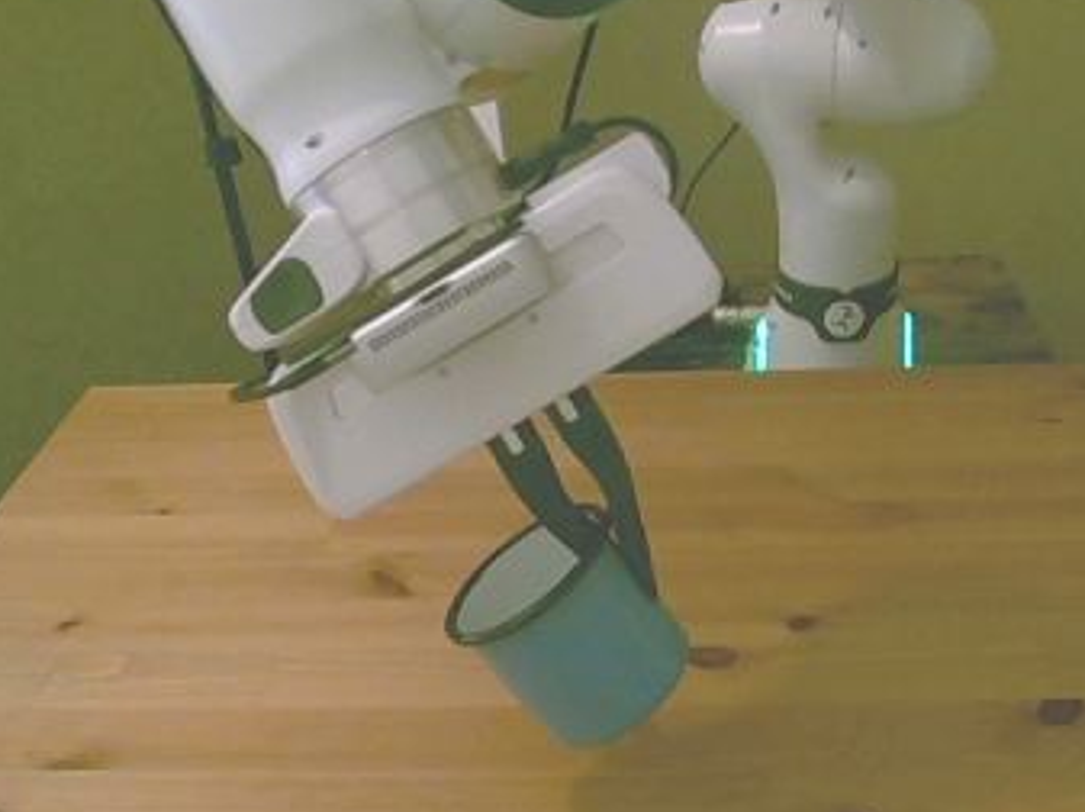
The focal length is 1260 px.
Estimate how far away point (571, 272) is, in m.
0.533
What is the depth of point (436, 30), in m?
0.535
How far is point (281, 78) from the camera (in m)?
0.489
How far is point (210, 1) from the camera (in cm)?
48.6
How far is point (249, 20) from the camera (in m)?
0.483
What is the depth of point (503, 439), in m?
0.551
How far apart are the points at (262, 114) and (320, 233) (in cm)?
5.2
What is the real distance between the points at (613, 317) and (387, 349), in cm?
9.7
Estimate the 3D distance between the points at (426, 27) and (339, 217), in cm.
9.8
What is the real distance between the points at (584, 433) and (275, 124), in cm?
17.8
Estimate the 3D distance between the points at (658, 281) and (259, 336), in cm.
16.7
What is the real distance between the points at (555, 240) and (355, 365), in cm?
10.1
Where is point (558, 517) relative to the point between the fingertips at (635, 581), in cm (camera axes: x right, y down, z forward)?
-3.4, -3.0, -1.9
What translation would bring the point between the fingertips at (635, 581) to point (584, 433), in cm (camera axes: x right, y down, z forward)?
-2.2, -6.7, -2.6
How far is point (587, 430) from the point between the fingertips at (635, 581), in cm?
7.6
